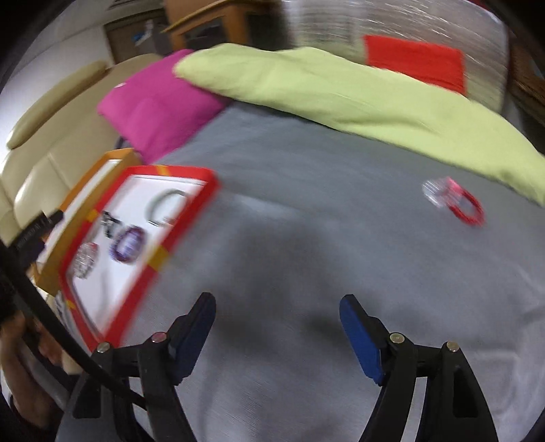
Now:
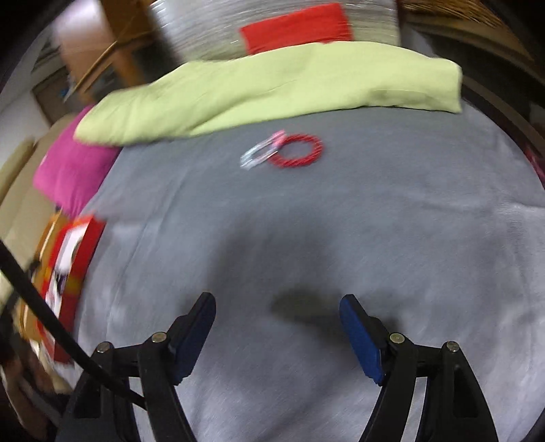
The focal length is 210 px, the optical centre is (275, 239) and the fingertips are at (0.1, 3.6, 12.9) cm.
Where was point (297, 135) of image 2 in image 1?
[466, 192]
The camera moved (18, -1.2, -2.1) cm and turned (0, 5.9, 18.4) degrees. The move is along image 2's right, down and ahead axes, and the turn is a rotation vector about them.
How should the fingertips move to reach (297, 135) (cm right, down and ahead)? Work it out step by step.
Match in image 1: (466, 192)
Lens distortion: too large to triangulate
Depth by eye ≈ 23.8 cm
Right of the camera ≈ 2.7 cm
Down from the camera ≈ -13.0 cm
From the fingertips = (right, down, depth) - fingertips = (2.7, -13.0, 23.8) - (0.1, 3.6, 12.9) = (2.6, -16.6, 10.9) cm
If I closed now, would that point be between the fingertips? no
